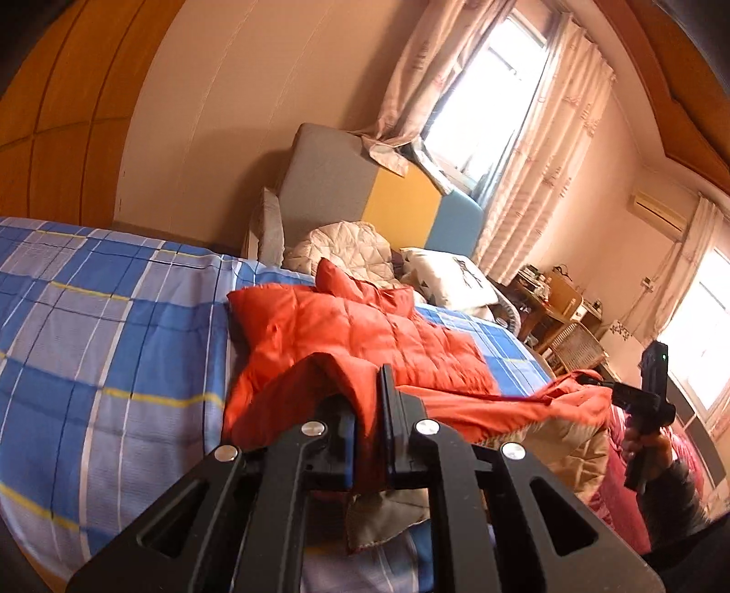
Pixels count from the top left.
If I'm looking through this camera, how far away is pixel (472, 208)? Round it. Reply in plain English.
=> In camera coordinates, pixel (472, 208) has a depth of 146 centimetres.
Find the depth of pixel (301, 218). Round it. Reply in plain English.
=> In this image, the depth of pixel (301, 218) is roughly 109 centimetres.
Which one is deeper in the image, pixel (351, 366) or pixel (462, 234)? Reply in plain English.
=> Of pixel (462, 234) and pixel (351, 366), the one with the larger depth is pixel (462, 234).
